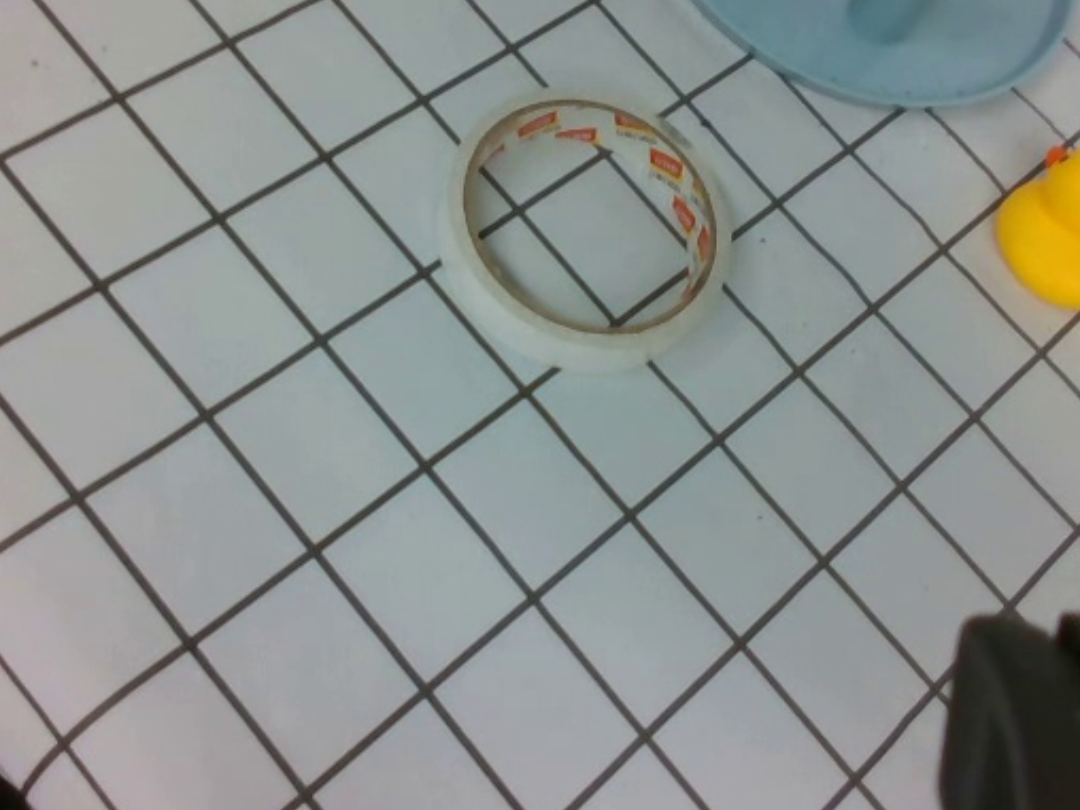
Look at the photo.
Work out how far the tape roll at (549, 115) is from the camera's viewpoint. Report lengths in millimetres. 420mm.
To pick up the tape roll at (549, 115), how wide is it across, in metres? 0.091m.
